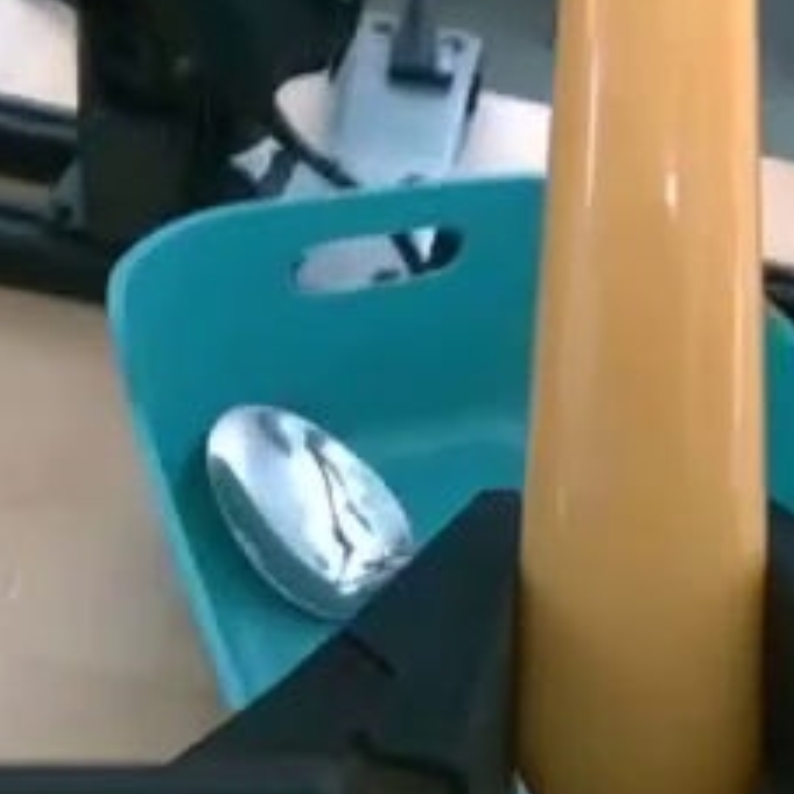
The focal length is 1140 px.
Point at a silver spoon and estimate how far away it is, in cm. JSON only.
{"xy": [309, 491], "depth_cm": 26.1}
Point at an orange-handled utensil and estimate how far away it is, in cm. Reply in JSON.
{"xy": [645, 229], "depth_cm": 9.2}
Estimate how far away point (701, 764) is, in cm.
8.2
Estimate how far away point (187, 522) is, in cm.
25.9
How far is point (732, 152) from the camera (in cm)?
9.5
